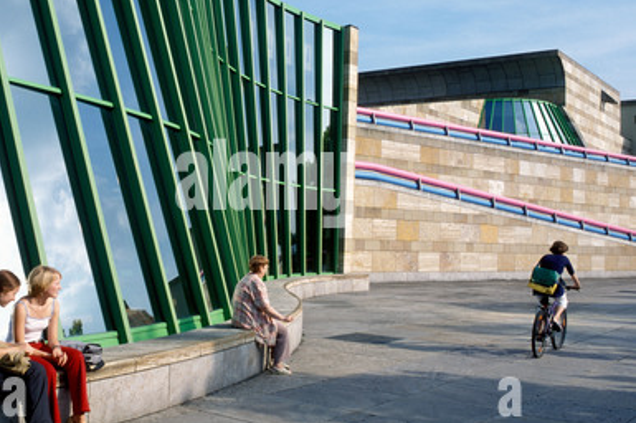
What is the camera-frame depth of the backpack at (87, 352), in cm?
645.7
